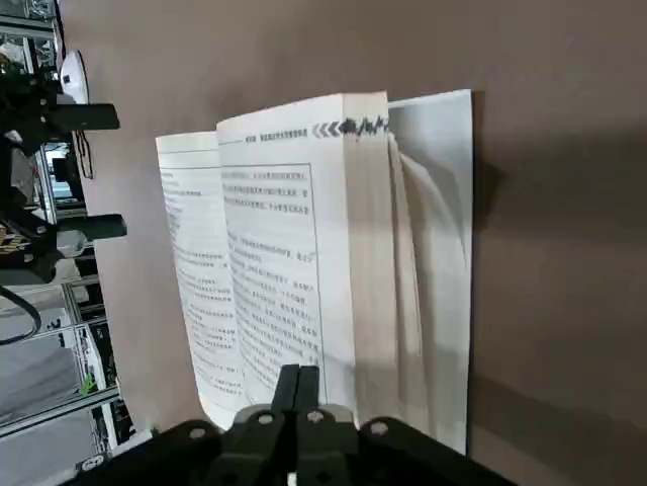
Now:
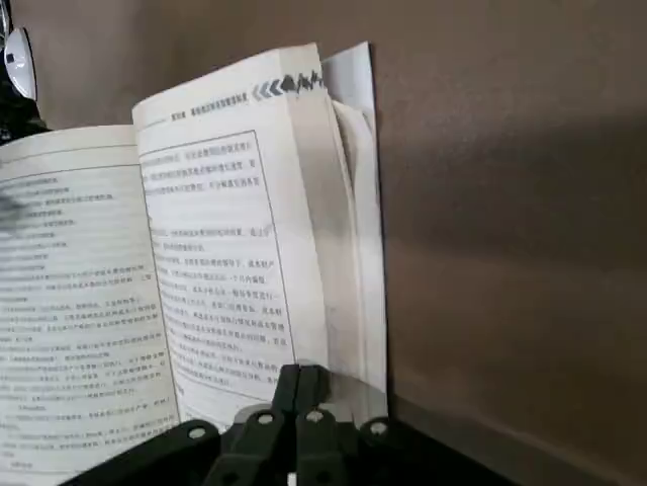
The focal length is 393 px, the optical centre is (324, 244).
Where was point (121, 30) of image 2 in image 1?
[190, 59]
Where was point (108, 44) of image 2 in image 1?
[175, 70]
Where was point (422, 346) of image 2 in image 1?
[502, 342]
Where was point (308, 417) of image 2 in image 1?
on the gripper
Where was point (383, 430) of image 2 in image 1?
on the gripper
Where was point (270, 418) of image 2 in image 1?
on the gripper
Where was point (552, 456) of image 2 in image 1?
[627, 432]
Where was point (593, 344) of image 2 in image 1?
out of view
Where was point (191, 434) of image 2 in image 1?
on the gripper
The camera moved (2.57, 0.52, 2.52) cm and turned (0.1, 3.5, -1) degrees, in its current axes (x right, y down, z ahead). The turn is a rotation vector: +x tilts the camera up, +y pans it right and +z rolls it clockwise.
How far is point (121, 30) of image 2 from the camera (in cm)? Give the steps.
Same point in image 1: (190, 59)
Lens distortion: small
Corrected for the turn = (190, 59) rotated by (-0.1, -3.5, 1) degrees = (166, 53)
Disparity in x = 166 - 121 = 45 px
Pixels from centre = 166 - 324 = -158 px
Depth = (focal length * move right - pixels from centre * move ahead) / disparity = (393 * 2.57 - (-158) * 2.52) / 45 = (1010.01 - (-398.16)) / 45 = 1408.17 / 45 = 31.3 cm
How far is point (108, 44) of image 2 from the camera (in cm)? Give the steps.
Same point in image 1: (175, 70)
Lens distortion: small
Corrected for the turn = (175, 70) rotated by (-0.1, -3.5, 1) degrees = (150, 64)
Disparity in x = 150 - 108 = 42 px
Pixels from centre = 150 - 324 = -174 px
Depth = (focal length * move right - pixels from centre * move ahead) / disparity = (393 * 2.57 - (-174) * 2.52) / 42 = (1010.01 - (-438.48)) / 42 = 1448.49 / 42 = 34.5 cm
